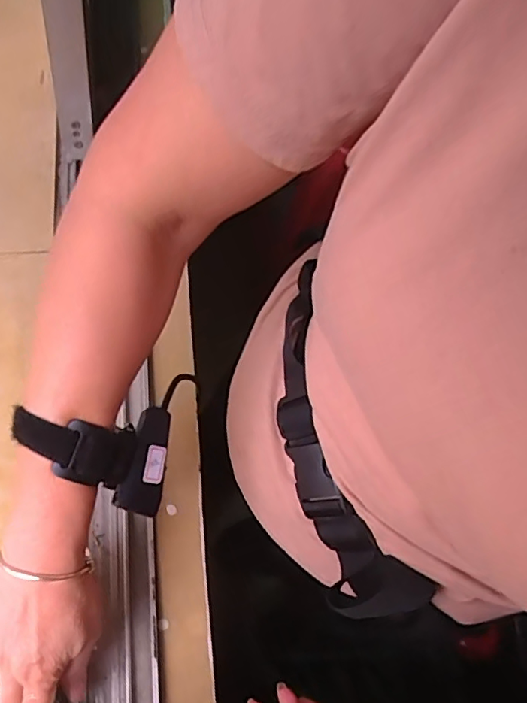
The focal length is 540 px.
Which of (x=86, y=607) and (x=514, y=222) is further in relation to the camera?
(x=86, y=607)

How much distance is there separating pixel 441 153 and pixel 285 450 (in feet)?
0.738

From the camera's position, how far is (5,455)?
1.362ft

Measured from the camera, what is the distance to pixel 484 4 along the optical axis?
0.182 metres

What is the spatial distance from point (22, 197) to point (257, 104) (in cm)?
40.2

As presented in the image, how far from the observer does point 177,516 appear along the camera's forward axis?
422 mm

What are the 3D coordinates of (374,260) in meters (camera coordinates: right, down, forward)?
(0.037, -0.029, 0.227)

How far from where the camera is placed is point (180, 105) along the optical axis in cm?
24.7

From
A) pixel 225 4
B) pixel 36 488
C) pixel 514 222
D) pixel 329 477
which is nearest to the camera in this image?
pixel 514 222

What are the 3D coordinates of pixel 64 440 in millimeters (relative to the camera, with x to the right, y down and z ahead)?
(-113, 52, 284)

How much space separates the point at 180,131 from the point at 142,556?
1.010 ft

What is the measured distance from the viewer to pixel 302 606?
96.6cm

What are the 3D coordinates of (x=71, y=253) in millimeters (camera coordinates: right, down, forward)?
(-104, -48, 287)

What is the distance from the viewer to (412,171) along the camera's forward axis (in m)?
0.212

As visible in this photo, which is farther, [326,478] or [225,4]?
[326,478]

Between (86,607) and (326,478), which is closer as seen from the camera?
(86,607)

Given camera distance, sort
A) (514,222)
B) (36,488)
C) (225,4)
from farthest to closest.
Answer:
(36,488) → (225,4) → (514,222)

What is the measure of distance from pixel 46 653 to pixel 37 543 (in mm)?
77

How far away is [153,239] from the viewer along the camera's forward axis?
0.948 feet

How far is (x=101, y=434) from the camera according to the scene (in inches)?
11.71

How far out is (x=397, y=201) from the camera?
218 mm

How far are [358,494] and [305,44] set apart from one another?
0.231 meters

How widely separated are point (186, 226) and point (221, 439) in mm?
776
